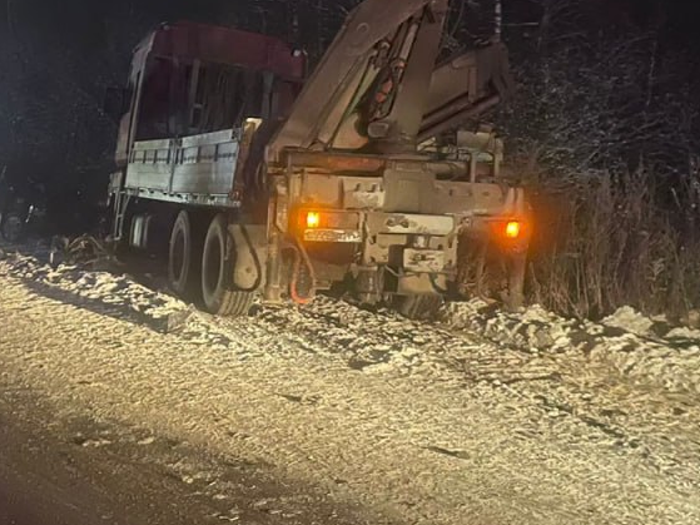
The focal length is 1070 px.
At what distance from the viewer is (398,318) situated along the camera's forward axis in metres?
11.5

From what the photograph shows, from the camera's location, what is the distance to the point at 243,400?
7934 millimetres

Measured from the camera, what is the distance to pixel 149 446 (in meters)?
6.72

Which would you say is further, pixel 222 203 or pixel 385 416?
pixel 222 203

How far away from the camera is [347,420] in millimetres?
7527

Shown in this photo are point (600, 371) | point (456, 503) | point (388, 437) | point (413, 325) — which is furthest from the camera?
point (413, 325)

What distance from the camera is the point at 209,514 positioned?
221 inches

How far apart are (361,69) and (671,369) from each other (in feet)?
13.3

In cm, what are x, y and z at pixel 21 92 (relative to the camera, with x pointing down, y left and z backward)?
(-435, 837, -2630)

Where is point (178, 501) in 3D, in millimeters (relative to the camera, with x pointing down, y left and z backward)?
(1298, 935, -5768)

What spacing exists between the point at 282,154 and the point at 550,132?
5052 millimetres

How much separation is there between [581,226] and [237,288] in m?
4.17

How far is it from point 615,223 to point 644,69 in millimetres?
4884

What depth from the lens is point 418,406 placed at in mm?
7961

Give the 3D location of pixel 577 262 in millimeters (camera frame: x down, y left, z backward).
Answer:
(-11, -2448, -12076)

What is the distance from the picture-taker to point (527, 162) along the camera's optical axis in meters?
14.1

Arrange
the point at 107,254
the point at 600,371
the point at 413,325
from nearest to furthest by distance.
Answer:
the point at 600,371
the point at 413,325
the point at 107,254

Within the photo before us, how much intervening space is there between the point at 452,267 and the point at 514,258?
79 cm

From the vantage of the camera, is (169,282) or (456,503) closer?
(456,503)

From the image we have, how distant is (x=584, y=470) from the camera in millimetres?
6701

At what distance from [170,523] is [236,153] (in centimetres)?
604

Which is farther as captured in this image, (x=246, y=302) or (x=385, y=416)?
(x=246, y=302)

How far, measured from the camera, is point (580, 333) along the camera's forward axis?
10.3 metres
